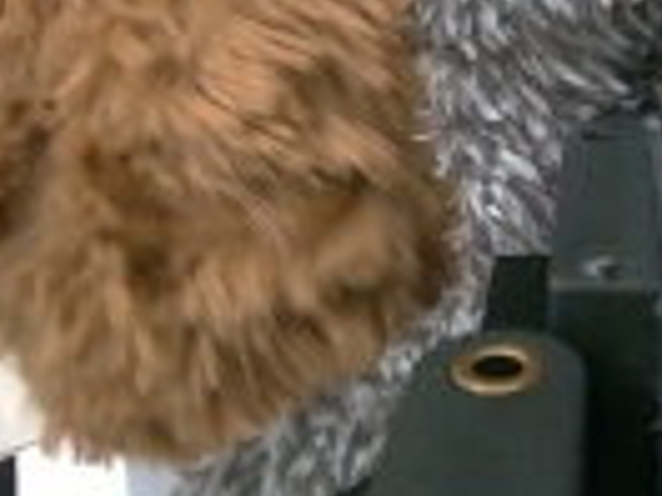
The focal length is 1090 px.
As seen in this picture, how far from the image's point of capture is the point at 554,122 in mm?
110

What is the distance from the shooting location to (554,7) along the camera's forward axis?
0.363 feet

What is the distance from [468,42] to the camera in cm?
11.7

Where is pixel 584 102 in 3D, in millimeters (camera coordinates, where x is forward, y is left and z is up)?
(111, -26, 15)

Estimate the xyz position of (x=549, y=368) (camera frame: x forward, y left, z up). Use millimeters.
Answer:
(71, -14, -8)

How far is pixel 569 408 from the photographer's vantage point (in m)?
0.067

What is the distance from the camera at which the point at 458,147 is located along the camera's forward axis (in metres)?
0.117

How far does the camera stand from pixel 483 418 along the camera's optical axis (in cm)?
6.8

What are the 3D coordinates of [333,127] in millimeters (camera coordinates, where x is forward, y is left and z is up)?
(139, -1, 15)

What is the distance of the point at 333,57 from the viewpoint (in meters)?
0.139

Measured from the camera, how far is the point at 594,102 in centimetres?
11.1

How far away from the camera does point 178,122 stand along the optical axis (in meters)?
0.136
